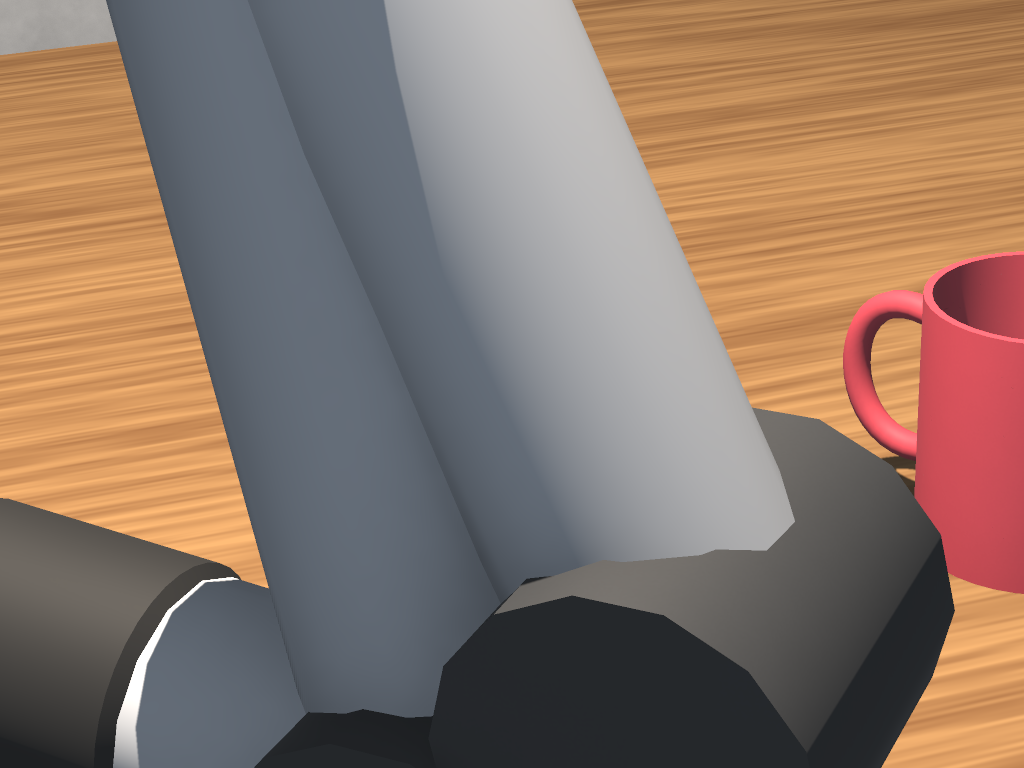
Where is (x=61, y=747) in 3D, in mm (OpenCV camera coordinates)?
(-94, 76, 478)

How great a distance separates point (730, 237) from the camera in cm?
107.9

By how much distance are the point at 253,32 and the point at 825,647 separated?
5.79 inches

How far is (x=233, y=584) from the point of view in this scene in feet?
1.629

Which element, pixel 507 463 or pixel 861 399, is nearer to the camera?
pixel 507 463

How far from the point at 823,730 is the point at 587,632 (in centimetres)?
4.4

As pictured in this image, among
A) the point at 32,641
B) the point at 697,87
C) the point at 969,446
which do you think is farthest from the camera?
the point at 697,87

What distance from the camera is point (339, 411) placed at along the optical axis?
1.364 feet

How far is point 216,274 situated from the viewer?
41.5cm

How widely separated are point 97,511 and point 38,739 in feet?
1.223

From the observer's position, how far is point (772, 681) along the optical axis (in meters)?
0.388

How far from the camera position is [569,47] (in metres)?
0.399

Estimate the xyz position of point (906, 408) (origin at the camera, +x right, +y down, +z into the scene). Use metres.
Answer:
(0.156, 0.010, 0.903)

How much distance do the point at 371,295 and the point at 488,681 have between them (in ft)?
0.237

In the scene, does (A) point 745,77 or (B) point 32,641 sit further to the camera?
(A) point 745,77

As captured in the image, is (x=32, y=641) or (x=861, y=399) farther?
(x=861, y=399)

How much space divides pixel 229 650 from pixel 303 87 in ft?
0.443

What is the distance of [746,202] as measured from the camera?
3.679 ft

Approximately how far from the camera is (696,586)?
0.397m

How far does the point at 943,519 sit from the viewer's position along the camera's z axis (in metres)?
0.779

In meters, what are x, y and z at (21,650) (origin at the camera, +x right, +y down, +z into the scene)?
(-0.103, 0.056, 0.482)

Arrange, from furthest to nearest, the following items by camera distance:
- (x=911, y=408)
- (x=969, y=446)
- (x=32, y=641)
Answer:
1. (x=911, y=408)
2. (x=969, y=446)
3. (x=32, y=641)

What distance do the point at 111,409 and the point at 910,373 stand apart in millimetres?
326
